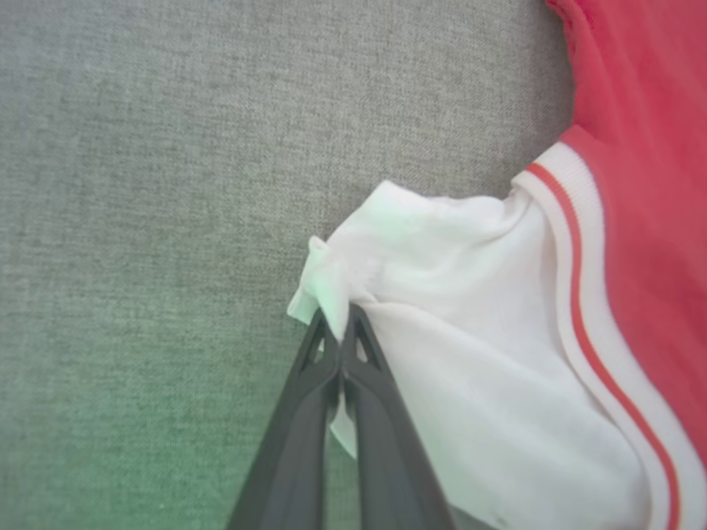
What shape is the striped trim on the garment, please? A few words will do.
A long, curved band
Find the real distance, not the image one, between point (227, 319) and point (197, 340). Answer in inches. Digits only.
0.4
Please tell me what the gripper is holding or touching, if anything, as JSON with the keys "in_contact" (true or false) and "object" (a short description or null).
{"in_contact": true, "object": "white fabric of a red and white garment"}
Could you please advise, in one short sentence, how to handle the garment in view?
Grip the fabric gently but firmly and move it slowly so it doesn't slip or stretch.
